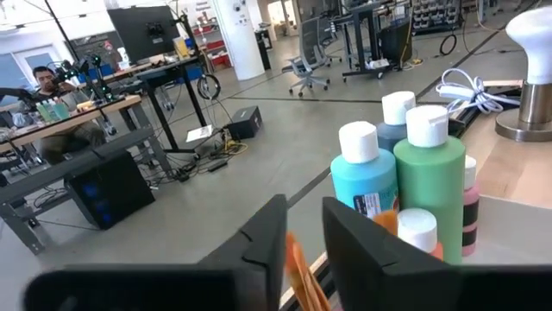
Q1. Sliding the camera sideways to centre the teal bottle at <365, 187>, which way should it move, right or left?
A) left
B) right
A1. B

Q2. If the camera focused exactly on the orange paintbrush at <300, 268>, would the teal bottle at <365, 187> be blurred because it lies in front of the focus or behind the focus?
A) in front of the focus
B) behind the focus
A2. B

Q3. If both were identical tools, which would look smaller to this wrist camera, the teal bottle at <365, 187> or the orange paintbrush at <300, 268>?
A) the teal bottle
B) the orange paintbrush
A3. A

Q4. Where, right or left, would the teal bottle at <365, 187> be in a top-bottom flipped copy of the picture?
A) left
B) right
A4. B

